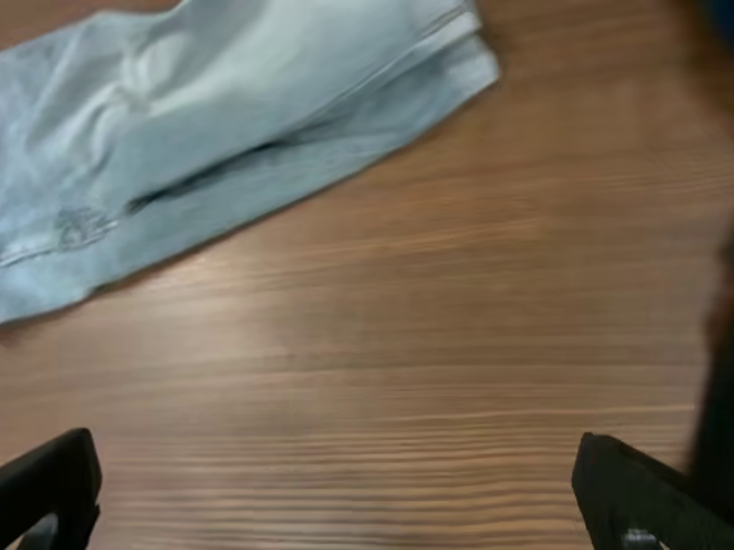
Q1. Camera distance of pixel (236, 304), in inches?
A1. 15.6 inches

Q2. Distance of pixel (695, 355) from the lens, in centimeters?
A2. 32.1 centimeters

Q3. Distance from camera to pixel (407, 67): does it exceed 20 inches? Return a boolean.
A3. False

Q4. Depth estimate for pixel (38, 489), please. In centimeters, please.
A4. 7.3 centimeters

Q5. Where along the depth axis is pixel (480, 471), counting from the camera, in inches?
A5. 13.5 inches

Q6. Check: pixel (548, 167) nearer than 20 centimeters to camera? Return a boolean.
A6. False

